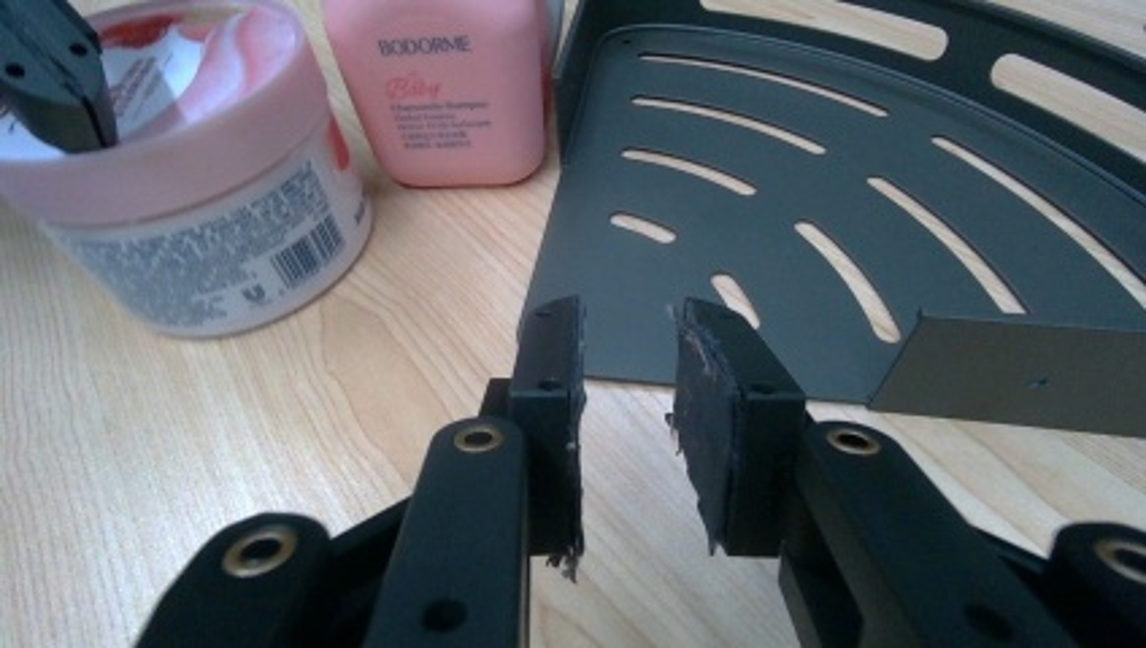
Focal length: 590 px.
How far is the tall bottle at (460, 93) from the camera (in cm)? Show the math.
Actual size ~ 6.5 cm
Edge pixels: (350, 93), (541, 93)
Size in pixels = 541 - 350 = 191 px
Distance from the camera = focal length * actual size / size in pixels = 590 * 6.5 / 191 = 20.1 cm
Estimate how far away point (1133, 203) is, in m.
0.200
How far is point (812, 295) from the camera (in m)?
0.186
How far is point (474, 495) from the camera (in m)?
0.061
